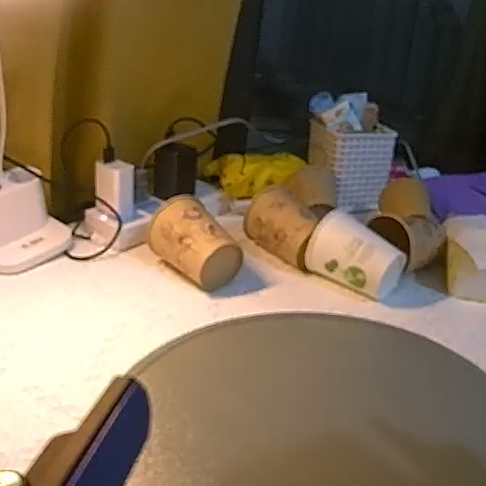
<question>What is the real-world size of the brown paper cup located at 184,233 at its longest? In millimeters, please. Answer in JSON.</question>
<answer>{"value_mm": 102}</answer>
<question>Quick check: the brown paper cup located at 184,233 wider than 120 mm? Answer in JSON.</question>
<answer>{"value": false}</answer>
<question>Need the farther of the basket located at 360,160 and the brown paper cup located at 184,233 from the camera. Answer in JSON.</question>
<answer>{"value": "basket"}</answer>
